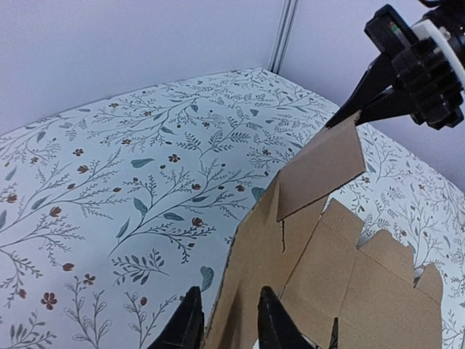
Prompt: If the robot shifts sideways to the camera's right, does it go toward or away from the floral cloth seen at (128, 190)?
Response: away from

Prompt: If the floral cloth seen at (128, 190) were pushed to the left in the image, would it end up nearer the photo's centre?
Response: no

